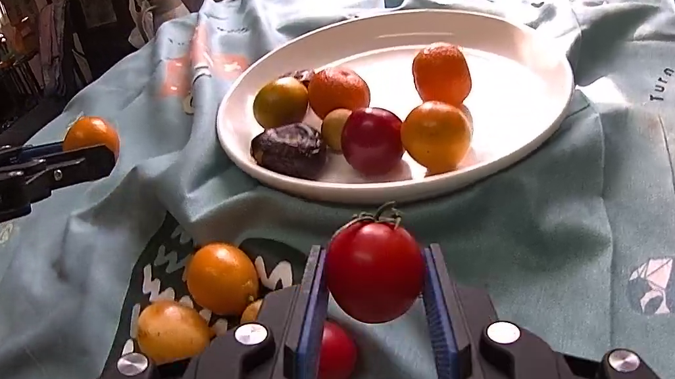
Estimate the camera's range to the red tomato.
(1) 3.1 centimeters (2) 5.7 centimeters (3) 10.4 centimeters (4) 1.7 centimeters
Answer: 3
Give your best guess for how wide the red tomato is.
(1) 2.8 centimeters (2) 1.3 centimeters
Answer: 1
